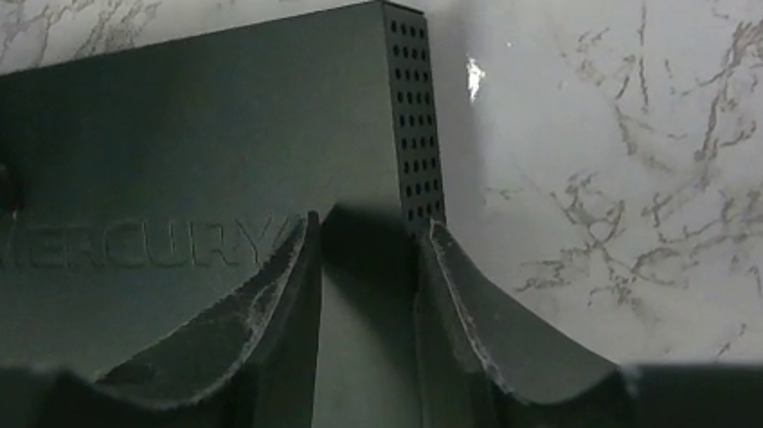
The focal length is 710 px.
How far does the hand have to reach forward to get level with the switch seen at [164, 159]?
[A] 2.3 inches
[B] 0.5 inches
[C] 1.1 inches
[C]
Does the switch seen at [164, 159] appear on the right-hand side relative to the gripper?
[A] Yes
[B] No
[B]
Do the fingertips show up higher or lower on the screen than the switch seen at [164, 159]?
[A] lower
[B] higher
[A]
